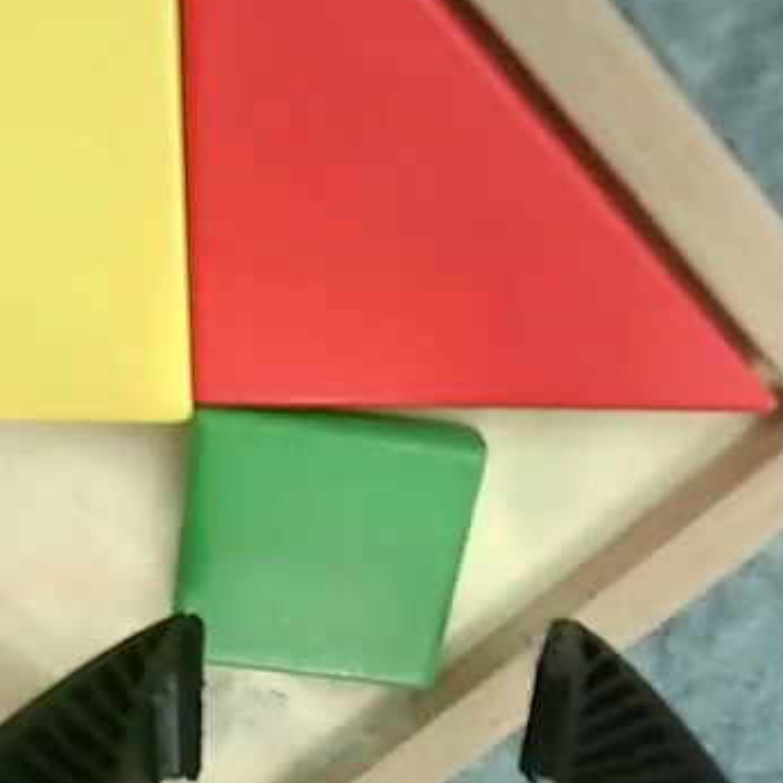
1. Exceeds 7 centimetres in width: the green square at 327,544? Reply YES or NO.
NO.
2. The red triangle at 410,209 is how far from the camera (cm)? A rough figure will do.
11
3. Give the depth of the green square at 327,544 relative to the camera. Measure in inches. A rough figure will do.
5
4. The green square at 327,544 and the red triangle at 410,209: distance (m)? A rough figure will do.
0.04
